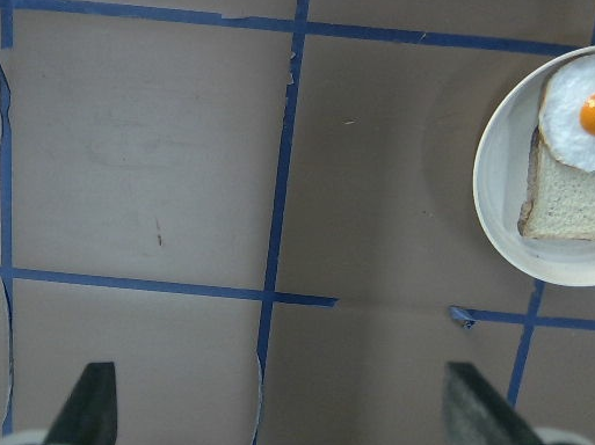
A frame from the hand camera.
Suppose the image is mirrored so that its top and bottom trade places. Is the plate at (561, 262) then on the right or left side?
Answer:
right
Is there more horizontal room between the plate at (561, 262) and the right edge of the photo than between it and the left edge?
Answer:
no
